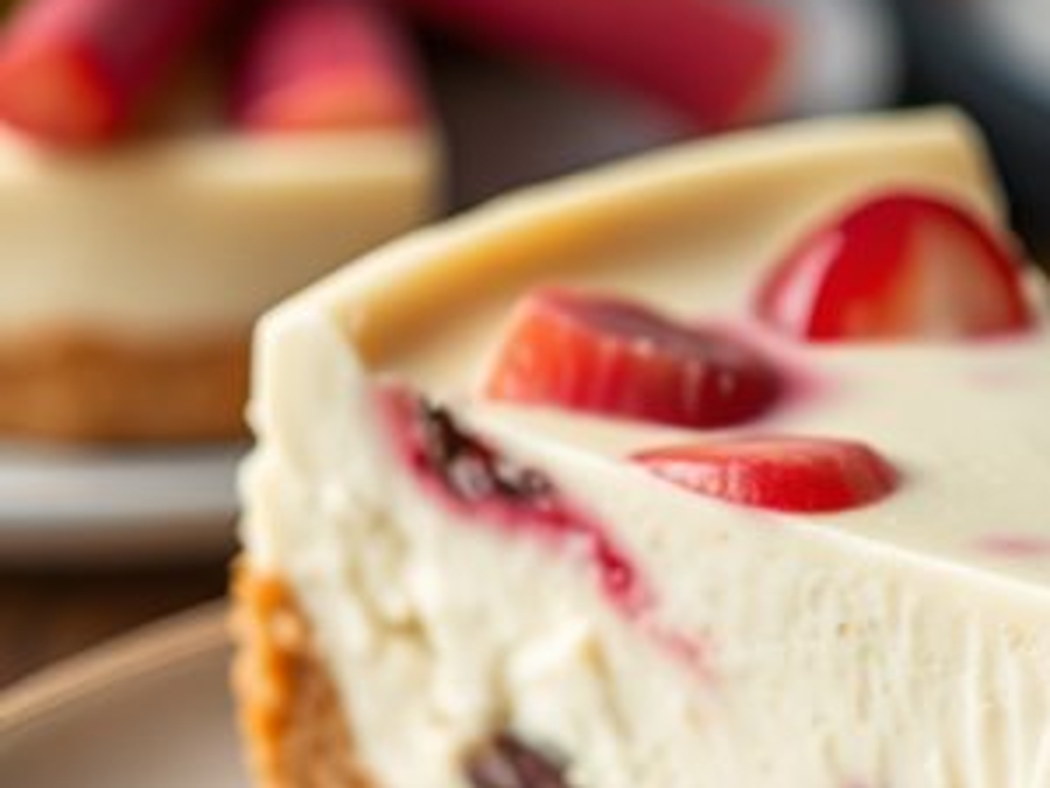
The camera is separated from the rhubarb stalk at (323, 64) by 63.1 cm.
